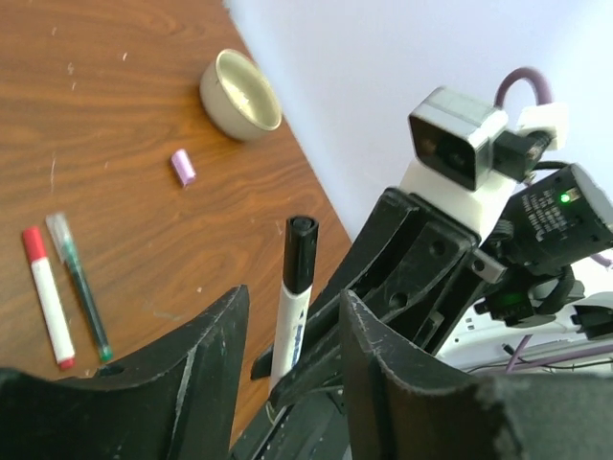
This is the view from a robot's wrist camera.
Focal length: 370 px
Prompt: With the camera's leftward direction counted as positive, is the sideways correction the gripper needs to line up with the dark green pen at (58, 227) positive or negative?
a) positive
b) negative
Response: a

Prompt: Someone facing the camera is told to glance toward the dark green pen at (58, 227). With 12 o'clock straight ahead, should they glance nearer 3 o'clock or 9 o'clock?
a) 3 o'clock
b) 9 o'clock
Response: a

